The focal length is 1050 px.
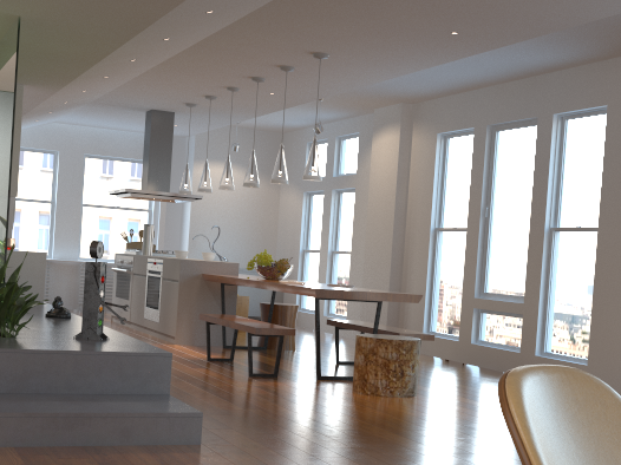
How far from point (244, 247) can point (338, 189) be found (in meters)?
2.23

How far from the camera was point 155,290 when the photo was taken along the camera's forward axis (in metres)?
11.0

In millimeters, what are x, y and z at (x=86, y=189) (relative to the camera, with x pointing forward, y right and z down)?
(14846, -3110, -590)

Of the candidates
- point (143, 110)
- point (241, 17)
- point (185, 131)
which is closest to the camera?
point (241, 17)

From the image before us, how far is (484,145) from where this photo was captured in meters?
10.2

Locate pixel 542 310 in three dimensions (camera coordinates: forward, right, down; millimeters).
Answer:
(9123, 2046, 691)

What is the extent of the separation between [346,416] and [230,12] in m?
2.69

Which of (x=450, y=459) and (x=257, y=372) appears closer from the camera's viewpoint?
(x=450, y=459)

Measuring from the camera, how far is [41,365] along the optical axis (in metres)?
5.23

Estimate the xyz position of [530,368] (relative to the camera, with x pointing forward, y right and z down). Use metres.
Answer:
(1.90, 0.41, 0.25)

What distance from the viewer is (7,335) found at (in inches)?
231

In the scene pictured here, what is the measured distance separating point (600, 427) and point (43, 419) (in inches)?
128

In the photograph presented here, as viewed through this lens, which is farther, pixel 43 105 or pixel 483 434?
pixel 43 105

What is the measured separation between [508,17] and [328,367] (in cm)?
356

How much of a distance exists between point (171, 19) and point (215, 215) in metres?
8.44

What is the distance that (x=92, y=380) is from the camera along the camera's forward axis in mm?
5328

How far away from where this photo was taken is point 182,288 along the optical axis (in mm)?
10200

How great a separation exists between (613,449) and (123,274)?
1082 cm

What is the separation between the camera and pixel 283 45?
26.6 ft

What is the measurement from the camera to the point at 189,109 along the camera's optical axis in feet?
39.7

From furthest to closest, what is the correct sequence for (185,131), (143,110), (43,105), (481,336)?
(185,131) > (143,110) > (43,105) > (481,336)

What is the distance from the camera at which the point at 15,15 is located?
6.58 metres

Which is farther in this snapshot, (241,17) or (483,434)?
(241,17)
